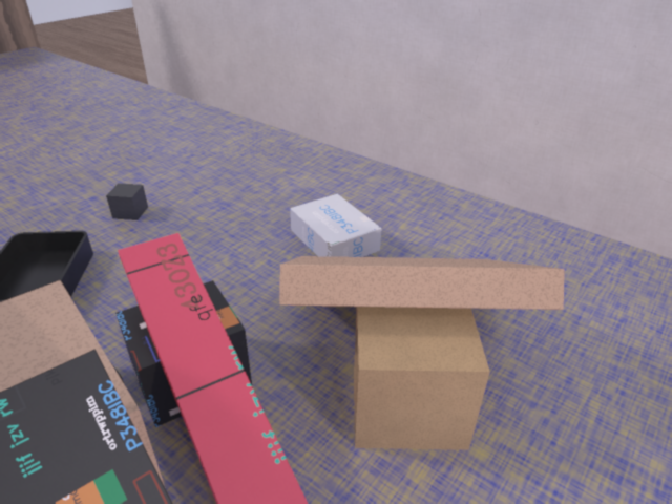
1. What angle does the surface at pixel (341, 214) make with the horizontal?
0°
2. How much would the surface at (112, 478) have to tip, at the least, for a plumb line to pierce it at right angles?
31°
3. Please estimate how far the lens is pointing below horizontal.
36°
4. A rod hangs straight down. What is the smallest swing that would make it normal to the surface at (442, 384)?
90°
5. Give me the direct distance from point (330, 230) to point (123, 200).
21.4 cm
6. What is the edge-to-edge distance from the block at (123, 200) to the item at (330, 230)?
15.8 cm
